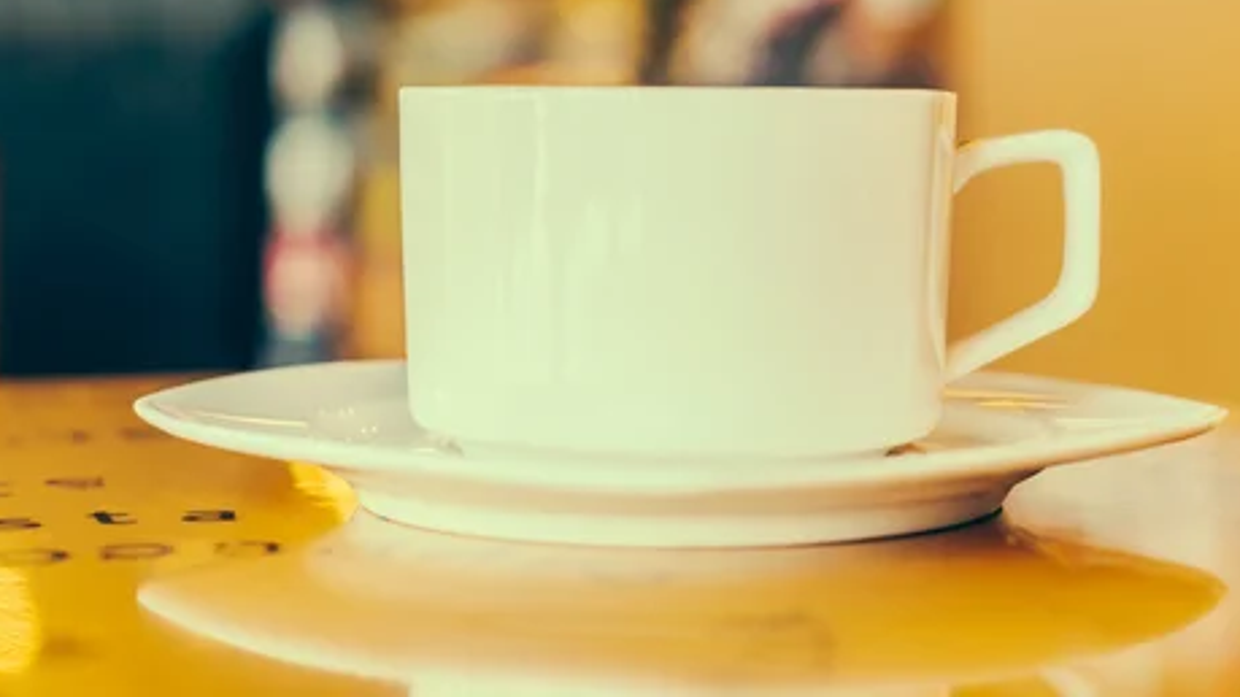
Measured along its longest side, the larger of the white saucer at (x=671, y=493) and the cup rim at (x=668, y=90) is the white saucer.
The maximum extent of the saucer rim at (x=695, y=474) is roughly 0.15 metres.
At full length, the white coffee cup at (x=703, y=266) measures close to 0.10 metres.
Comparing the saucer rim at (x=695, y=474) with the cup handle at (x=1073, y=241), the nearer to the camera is the saucer rim.
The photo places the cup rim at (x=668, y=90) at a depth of 0.44 metres.
